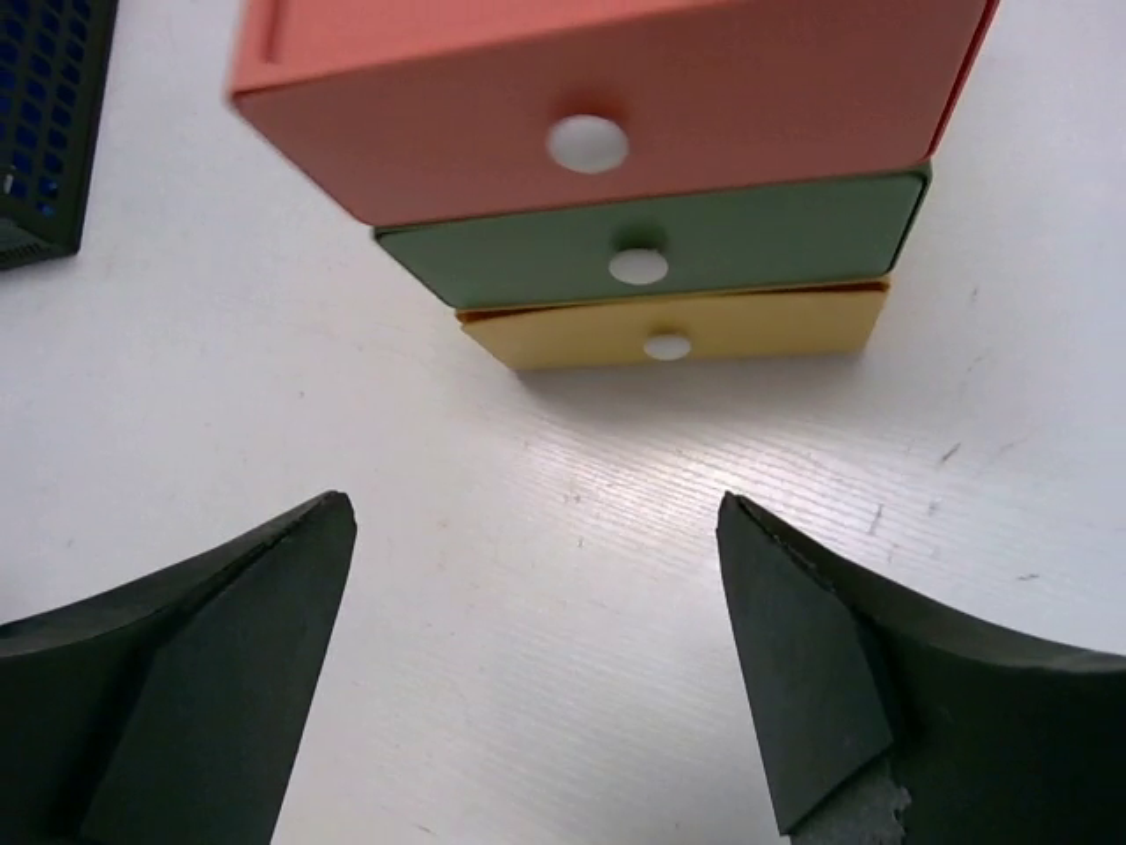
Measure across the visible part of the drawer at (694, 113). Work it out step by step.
Actual size ≈ 18.1 cm
Opposite edges: (241, 113), (949, 113)
Size in pixels = 949 − 241 = 708 px
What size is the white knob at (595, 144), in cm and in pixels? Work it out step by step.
Actual size ≈ 2.1 cm
Opposite edges: (548, 144), (628, 144)
Size in pixels = 628 − 548 = 80 px
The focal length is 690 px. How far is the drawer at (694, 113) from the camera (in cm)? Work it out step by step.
Distance from the camera = focal length × actual size / size in pixels = 690 × 18.1 / 708 = 17.6 cm
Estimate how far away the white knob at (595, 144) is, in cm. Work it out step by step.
Distance from the camera = focal length × actual size / size in pixels = 690 × 2.1 / 80 = 18.1 cm
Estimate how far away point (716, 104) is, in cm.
16.6
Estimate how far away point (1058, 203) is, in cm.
32.3
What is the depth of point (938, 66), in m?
0.150
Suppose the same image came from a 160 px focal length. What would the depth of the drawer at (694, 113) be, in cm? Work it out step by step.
Distance from the camera = focal length × actual size / size in pixels = 160 × 18.1 / 708 = 4.1 cm
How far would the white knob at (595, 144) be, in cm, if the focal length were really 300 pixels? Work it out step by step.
Distance from the camera = focal length × actual size / size in pixels = 300 × 2.1 / 80 = 7.9 cm
